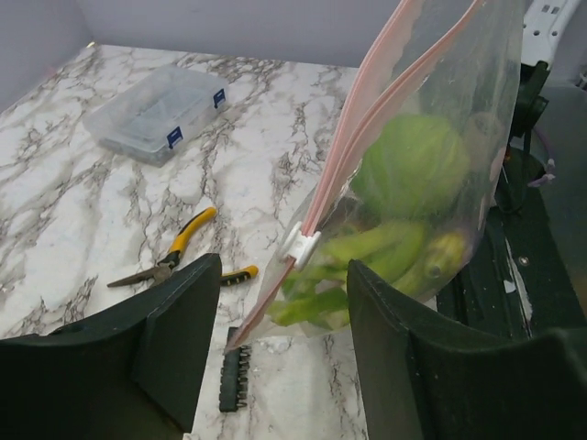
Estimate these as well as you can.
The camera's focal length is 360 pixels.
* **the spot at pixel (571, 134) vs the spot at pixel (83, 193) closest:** spot at pixel (83, 193)
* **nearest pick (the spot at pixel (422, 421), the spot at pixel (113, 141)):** spot at pixel (422, 421)
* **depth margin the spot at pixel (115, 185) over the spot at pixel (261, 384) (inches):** 7
